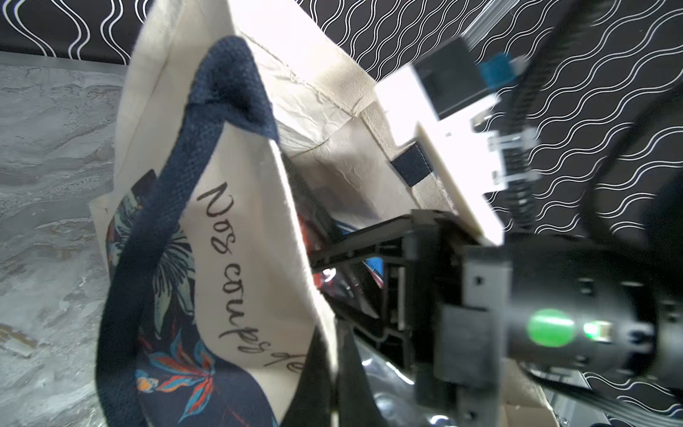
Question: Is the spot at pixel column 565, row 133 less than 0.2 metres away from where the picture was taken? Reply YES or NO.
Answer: NO

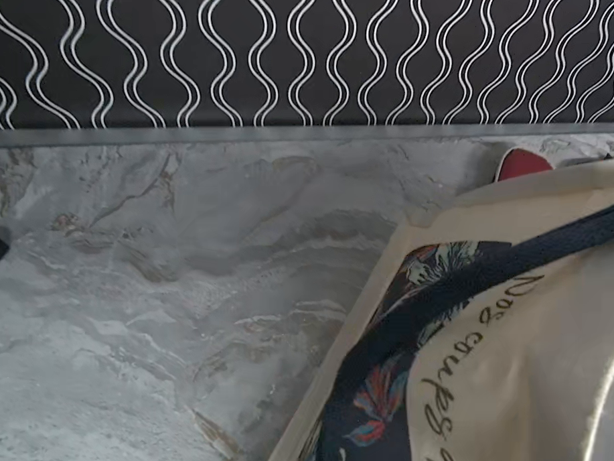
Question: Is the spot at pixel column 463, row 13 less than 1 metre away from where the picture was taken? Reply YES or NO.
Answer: YES

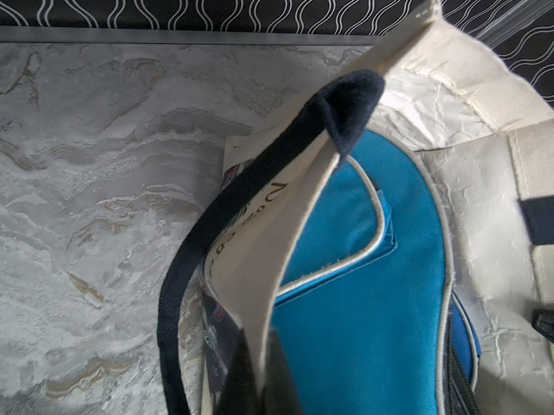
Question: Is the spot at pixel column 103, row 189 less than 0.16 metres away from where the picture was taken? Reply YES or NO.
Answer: NO

